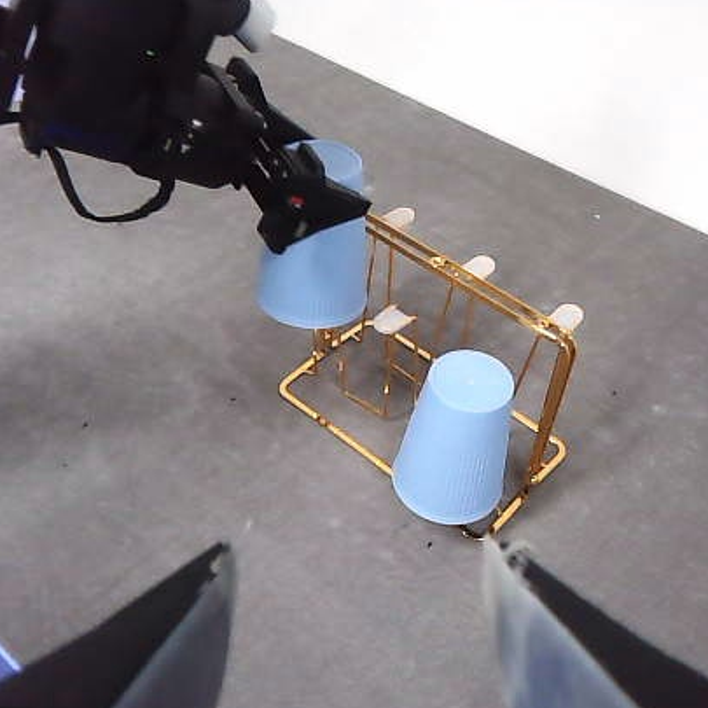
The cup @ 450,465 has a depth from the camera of 52.0 cm.
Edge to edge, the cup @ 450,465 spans 6.9 cm.
